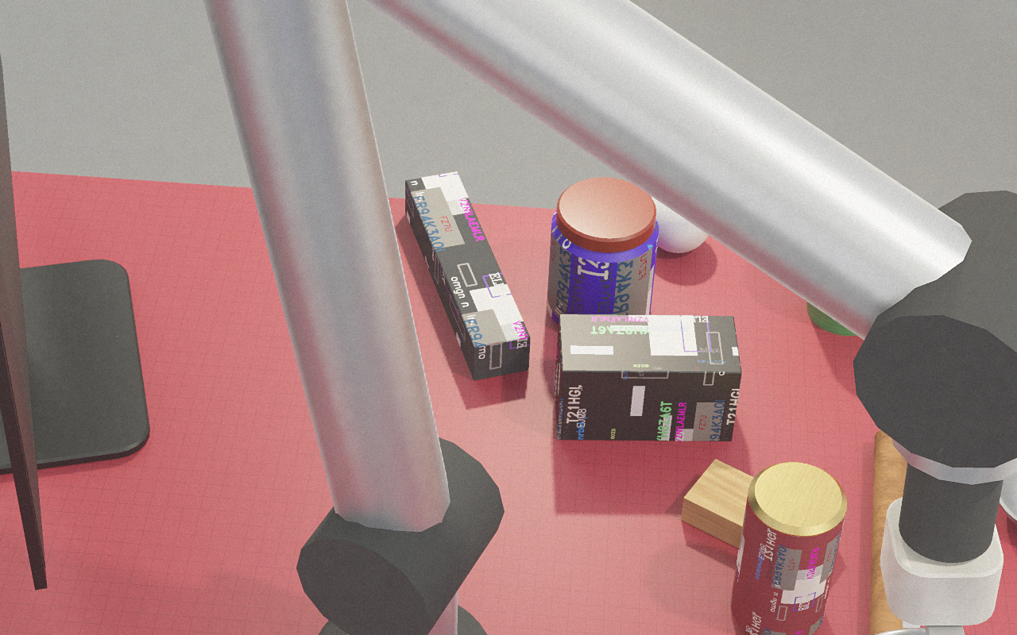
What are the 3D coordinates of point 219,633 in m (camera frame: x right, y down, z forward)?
(-0.199, 0.218, 1.456)

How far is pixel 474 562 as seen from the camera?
1.33 m

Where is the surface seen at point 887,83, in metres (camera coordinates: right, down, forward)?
(0.549, -0.339, 3.056)

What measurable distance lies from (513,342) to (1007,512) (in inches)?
15.39

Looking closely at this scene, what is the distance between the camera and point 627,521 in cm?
154.3

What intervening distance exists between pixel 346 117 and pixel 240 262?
0.66 m

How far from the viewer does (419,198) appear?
174.5 cm

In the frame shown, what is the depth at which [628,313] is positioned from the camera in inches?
65.43

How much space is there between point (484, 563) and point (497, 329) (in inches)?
8.21

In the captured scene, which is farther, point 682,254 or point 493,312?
point 682,254

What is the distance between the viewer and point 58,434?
157.5 centimetres

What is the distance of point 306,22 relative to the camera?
1.05 metres

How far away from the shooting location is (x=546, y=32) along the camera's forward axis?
0.99m

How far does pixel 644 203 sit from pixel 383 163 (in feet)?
4.21

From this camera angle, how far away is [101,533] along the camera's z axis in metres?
1.52

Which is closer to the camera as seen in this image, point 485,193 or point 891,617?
point 891,617
